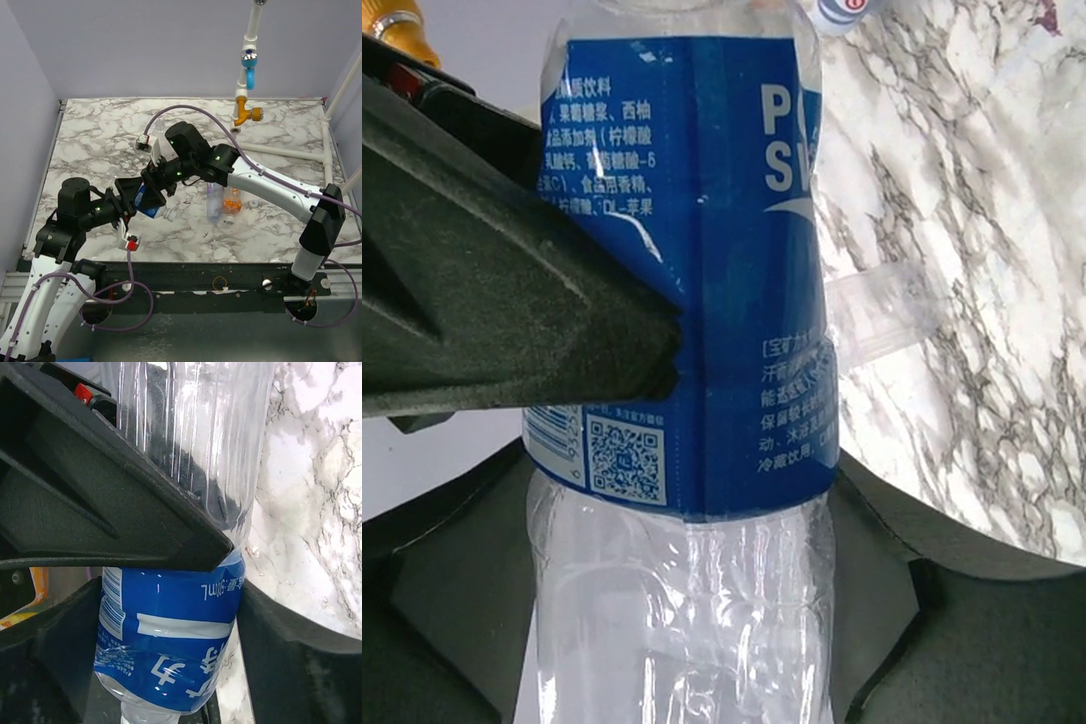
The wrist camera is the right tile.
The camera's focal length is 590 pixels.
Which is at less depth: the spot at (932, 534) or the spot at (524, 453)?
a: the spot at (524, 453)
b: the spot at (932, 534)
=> b: the spot at (932, 534)
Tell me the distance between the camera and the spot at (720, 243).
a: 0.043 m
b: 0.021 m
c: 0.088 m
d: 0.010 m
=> c: 0.088 m
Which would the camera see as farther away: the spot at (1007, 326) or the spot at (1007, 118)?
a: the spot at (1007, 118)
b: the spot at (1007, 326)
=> b: the spot at (1007, 326)
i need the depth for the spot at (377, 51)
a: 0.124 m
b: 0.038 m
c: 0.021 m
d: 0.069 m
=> a: 0.124 m
